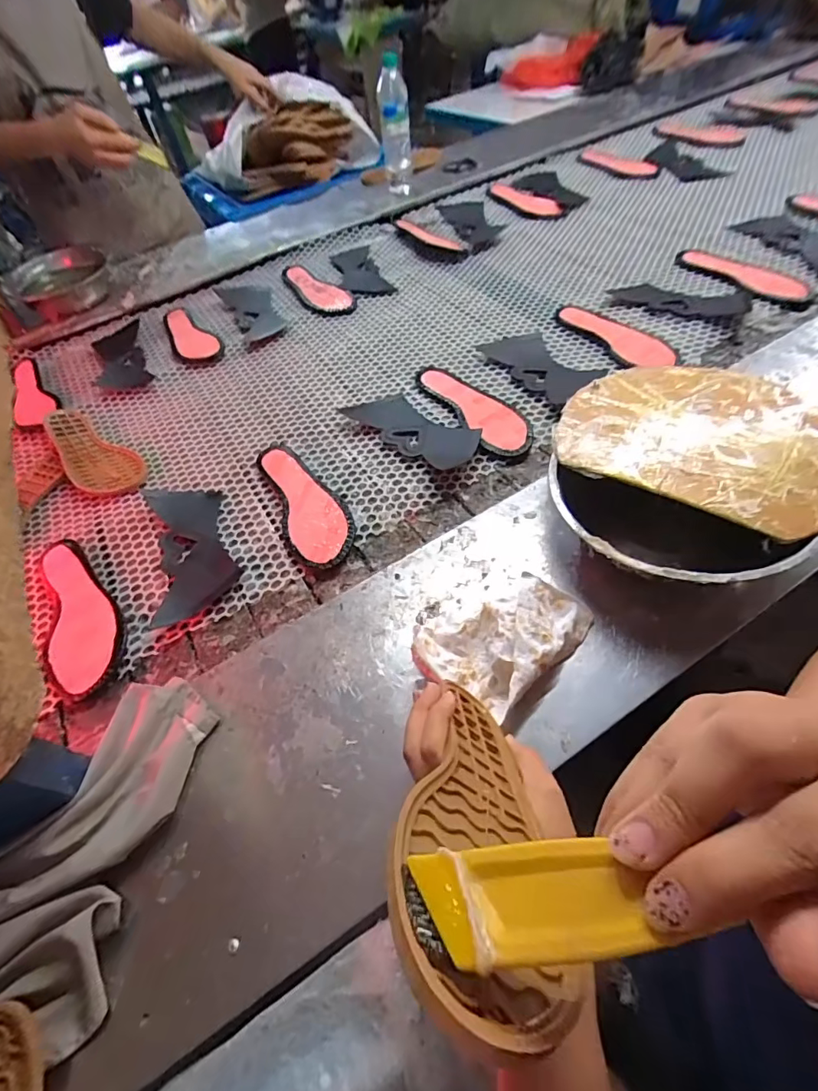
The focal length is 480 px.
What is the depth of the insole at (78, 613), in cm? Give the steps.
Endpoints: (69, 540), (77, 702)
True size ≈ 17.9 cm
Size in pixels = √((77 − 69)² + (702 − 540)²) = 162 px
Distance = focal length × true size / size in pixels = 480 × 17.9 / 162 = 53.0 cm
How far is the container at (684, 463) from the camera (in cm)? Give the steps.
Endpoints: (548, 475), (817, 475)
True size ≈ 25.2 cm
Size in pixels = 817 − 548 = 269 px
Distance = focal length × true size / size in pixels = 480 × 25.2 / 269 = 45.0 cm
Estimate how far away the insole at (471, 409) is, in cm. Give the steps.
Endpoints: (418, 374), (529, 448)
True size ≈ 18.1 cm
Size in pixels = √((529 − 418)² + (448 − 374)²) = 133 px
Distance = focal length × true size / size in pixels = 480 × 18.1 / 133 = 65.3 cm
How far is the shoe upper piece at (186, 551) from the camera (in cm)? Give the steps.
Endpoints: (166, 489), (166, 628)
True size ≈ 16.5 cm
Size in pixels = 628 − 489 = 139 px
Distance = focal length × true size / size in pixels = 480 × 16.5 / 139 = 57.0 cm
